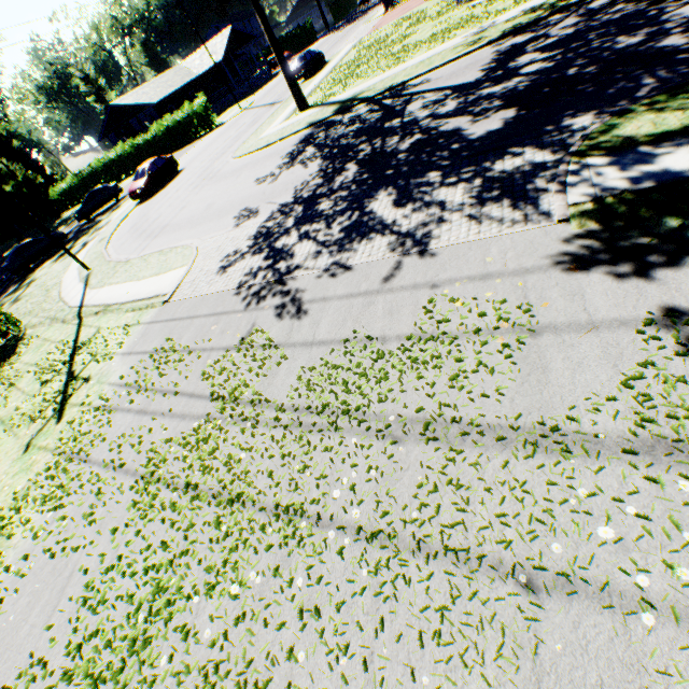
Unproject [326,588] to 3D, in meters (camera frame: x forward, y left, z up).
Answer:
(3.43, 0.18, -2.43)

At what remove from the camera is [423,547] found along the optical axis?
10.8ft

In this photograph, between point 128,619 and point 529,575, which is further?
point 128,619

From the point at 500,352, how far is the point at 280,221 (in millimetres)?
8260

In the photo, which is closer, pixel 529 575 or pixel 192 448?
pixel 529 575

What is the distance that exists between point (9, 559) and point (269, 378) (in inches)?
210

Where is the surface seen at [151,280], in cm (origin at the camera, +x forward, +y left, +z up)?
(1198, 672, 223)

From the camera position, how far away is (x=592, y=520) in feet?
9.50

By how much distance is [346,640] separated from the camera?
309cm

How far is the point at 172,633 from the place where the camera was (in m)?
3.81

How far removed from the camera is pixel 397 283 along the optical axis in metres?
6.09

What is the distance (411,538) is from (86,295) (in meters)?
16.5

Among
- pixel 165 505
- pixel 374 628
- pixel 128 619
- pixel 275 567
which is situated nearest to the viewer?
pixel 374 628

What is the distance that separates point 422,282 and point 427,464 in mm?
3142

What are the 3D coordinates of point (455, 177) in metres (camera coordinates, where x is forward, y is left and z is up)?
(7.55, -2.44, 3.67)

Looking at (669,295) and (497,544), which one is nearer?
(497,544)

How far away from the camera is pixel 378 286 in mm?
6277

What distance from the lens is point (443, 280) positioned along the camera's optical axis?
5.63 metres

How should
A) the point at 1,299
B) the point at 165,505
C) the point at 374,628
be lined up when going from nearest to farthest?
the point at 374,628
the point at 165,505
the point at 1,299

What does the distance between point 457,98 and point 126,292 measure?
12850 millimetres

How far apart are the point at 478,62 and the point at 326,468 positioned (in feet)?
48.8

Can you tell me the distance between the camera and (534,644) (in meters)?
2.53

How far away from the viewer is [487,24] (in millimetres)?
14883
